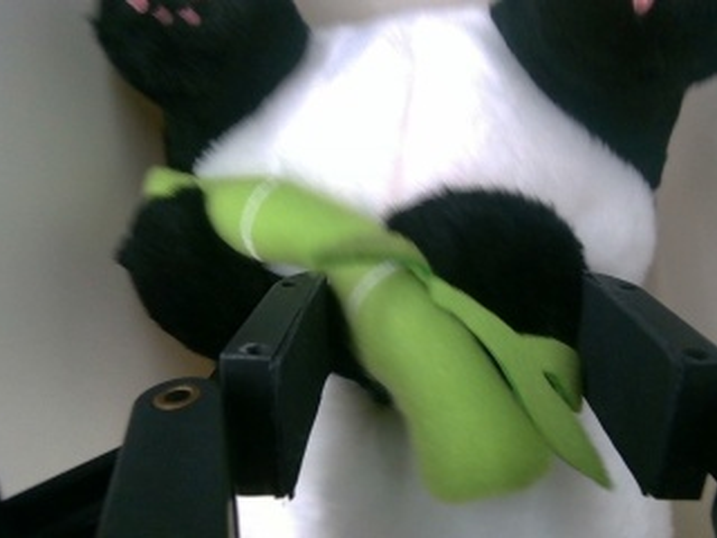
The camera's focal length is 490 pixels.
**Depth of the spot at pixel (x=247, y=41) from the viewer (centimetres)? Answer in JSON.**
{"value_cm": 17.4}

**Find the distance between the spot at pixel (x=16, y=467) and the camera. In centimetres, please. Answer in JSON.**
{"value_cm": 24.4}

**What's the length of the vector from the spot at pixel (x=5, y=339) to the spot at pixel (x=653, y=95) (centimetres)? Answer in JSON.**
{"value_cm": 30.5}

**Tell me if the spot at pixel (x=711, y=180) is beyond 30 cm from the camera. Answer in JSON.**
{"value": false}

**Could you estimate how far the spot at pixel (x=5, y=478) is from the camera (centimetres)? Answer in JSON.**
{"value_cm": 24.4}

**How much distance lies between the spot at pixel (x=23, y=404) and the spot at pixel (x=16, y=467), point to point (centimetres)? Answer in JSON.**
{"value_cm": 2.9}

